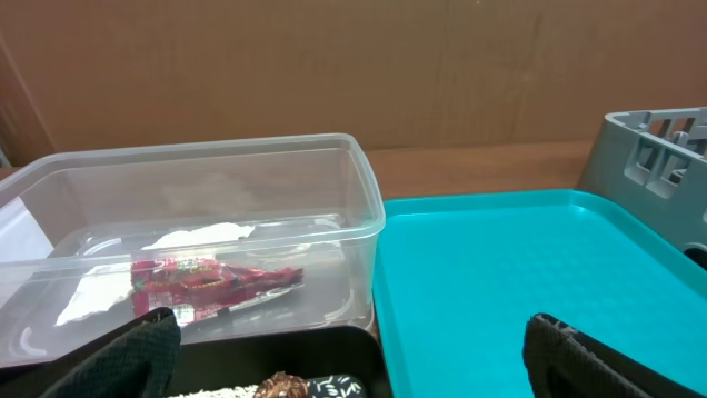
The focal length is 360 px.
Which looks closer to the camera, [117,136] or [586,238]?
[586,238]

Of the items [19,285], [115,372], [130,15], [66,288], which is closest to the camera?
[115,372]

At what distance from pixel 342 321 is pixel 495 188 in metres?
0.299

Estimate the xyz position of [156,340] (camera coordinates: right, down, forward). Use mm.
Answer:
(-47, 34, 85)

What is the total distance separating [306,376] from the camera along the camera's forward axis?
258 mm

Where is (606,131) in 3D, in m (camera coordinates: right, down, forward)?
(0.311, -0.083, 0.441)

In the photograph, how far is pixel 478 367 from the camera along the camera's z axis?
0.851ft

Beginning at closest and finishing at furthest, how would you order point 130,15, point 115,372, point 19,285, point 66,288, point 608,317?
point 115,372, point 19,285, point 66,288, point 608,317, point 130,15

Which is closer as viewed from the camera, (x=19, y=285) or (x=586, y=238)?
(x=19, y=285)

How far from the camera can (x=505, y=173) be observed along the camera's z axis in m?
0.522

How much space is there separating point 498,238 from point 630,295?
123 millimetres

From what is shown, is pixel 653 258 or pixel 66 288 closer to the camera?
pixel 66 288

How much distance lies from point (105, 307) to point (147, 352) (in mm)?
251

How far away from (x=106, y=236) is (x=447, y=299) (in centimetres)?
36.2

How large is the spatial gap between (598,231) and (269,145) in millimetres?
370

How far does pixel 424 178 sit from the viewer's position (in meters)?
0.514

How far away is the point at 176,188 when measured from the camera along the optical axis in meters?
0.384

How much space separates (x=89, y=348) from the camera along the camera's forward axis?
0.228ft

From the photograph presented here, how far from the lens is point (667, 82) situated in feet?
1.994

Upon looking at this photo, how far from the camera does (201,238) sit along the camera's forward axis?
1.204 ft

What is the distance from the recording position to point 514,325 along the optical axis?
0.291m

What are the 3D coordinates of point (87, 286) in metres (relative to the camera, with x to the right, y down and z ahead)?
(-0.197, 0.065, 0.265)

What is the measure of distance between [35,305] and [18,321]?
2.5 cm
